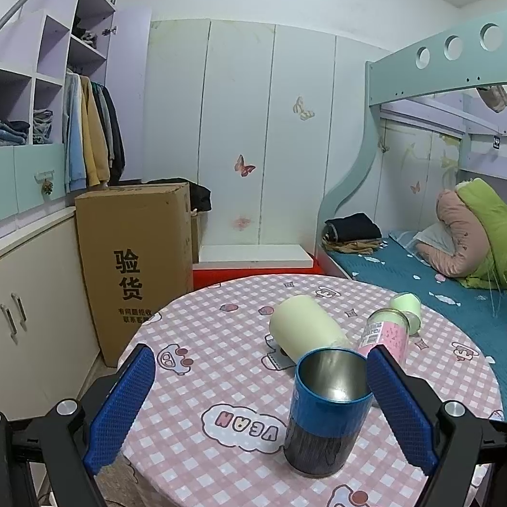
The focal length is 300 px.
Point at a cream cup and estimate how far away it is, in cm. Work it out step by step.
Pixel: (307, 327)
Edge pixels: (278, 345), (331, 316)
Size in the image = √((331 - 278)² + (345 - 316)²) = 60 px
Actual size ≈ 7.9 cm
Distance from the camera = focal length × actual size / size in the image = 300 × 7.9 / 60 = 39.5 cm
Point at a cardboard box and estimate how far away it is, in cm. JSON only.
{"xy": [135, 267], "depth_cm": 113.8}
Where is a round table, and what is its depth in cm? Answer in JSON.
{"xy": [239, 480], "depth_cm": 22.3}
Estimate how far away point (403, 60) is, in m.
1.134
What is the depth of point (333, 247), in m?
1.739
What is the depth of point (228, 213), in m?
1.841
